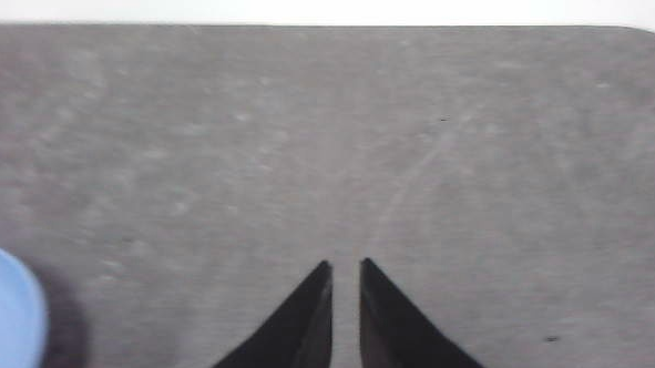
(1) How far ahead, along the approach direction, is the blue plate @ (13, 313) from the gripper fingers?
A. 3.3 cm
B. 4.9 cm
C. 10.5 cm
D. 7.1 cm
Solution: C. 10.5 cm
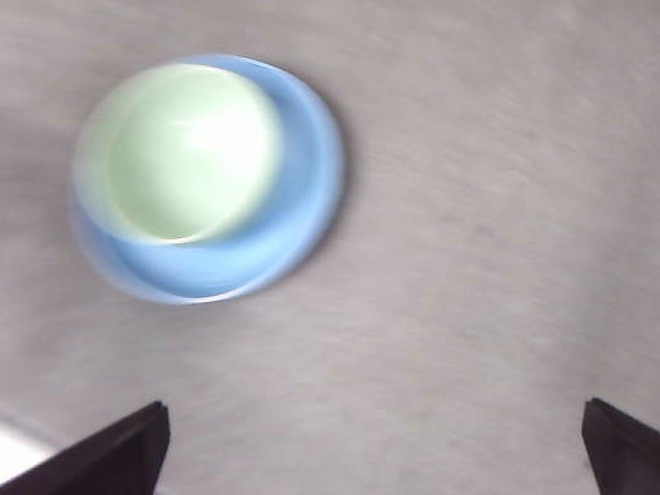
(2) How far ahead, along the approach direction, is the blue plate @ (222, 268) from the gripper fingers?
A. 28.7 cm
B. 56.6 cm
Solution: A. 28.7 cm
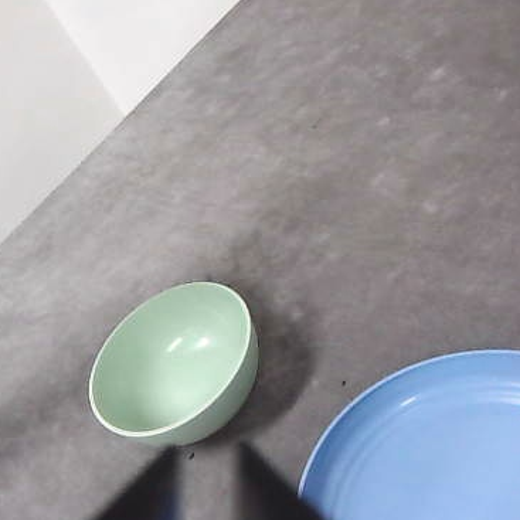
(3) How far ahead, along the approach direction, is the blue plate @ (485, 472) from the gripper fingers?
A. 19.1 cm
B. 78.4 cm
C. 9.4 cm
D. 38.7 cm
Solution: A. 19.1 cm
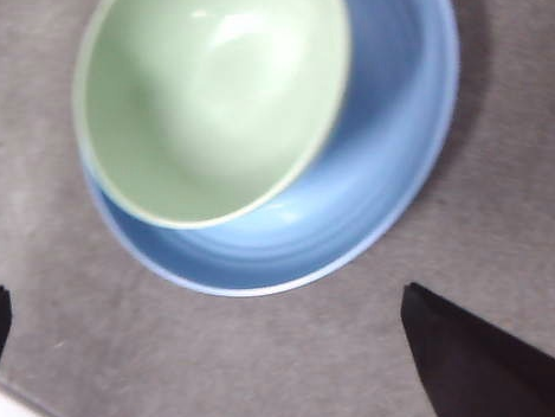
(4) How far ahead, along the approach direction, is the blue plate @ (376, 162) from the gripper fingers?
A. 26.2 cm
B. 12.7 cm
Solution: B. 12.7 cm
